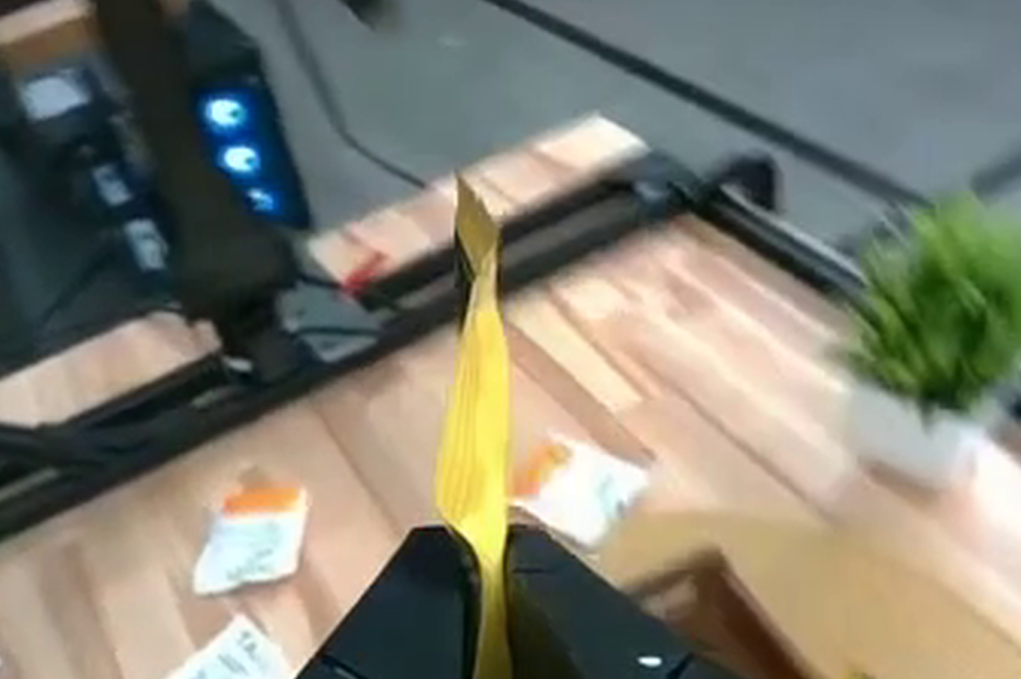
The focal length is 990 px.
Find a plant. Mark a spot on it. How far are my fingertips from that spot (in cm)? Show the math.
Where the fingertips would meet: pixel (497, 579), depth ≈ 10.9 cm
Plant: pixel (967, 298), depth ≈ 48.2 cm
Forward = object depth - fingertip depth = 48.2 - 10.9 = 37.3 cm
Right of the fingertips ≈ 26.8 cm
Down from the fingertips ≈ -7.4 cm
Distance = √(forward² + right² + down²) = √(37.3² + 26.8² + (-7.4)²) = 46.5 cm
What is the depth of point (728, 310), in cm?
70.9
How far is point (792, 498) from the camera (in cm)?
58.0
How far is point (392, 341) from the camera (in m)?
0.743
